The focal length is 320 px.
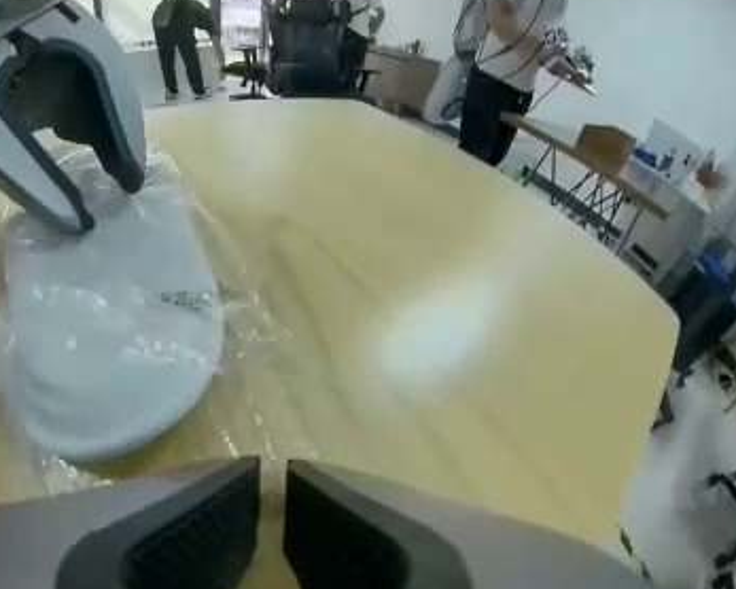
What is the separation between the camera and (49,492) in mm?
66

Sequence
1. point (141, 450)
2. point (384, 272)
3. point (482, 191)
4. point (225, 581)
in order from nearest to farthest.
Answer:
point (225, 581), point (141, 450), point (384, 272), point (482, 191)

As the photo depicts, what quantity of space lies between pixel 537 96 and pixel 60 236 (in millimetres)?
3527

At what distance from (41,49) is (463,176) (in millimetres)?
405

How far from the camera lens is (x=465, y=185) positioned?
0.367 m

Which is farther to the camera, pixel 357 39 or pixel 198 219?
pixel 357 39

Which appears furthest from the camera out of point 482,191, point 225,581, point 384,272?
point 482,191

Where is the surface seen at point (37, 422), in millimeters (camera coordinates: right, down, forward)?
(-121, 51, 74)

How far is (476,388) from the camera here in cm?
16.2

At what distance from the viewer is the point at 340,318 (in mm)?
170

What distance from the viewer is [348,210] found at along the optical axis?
25.7 cm

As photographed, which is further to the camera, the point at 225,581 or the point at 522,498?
the point at 522,498

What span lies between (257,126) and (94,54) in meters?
0.292

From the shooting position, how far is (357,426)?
12.9 centimetres

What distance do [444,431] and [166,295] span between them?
0.456ft

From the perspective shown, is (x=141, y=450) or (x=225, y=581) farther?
(x=141, y=450)

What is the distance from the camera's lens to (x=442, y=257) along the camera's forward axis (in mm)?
240

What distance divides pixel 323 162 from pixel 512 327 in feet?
0.783

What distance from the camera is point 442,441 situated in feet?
0.443

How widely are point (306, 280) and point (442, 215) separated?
16.3 centimetres

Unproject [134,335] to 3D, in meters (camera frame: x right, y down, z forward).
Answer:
(-0.094, 0.017, 0.107)

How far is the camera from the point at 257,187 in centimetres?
25.0

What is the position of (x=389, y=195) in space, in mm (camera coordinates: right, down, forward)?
(21, -90, 295)
